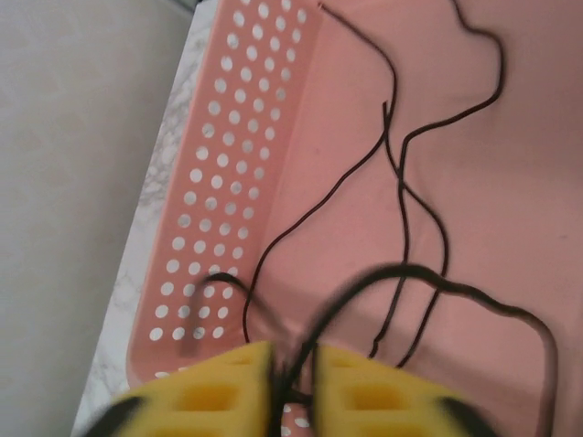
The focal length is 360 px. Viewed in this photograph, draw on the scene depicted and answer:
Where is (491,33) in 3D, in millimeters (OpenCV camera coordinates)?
(103, -95, 185)

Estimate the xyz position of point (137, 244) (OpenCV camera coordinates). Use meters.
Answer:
(-0.181, 0.031, 0.424)

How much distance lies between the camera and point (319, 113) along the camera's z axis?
0.843 feet

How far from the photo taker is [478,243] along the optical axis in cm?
17.2

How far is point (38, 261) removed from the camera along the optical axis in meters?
0.439

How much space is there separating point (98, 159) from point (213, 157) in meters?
0.300

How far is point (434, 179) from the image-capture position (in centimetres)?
19.3

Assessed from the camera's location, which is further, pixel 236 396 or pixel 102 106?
pixel 102 106

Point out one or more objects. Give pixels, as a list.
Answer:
- blurred wire (364,282)

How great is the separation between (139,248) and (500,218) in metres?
0.376

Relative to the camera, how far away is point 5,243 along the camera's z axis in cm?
41.2

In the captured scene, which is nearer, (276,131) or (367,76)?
(367,76)

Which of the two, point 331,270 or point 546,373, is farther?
point 331,270

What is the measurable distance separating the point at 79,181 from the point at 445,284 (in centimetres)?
44.4

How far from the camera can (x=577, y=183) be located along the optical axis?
0.150m

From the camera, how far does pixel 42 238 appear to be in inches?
17.19

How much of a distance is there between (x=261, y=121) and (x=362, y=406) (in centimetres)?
21.4

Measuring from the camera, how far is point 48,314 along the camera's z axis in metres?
0.461
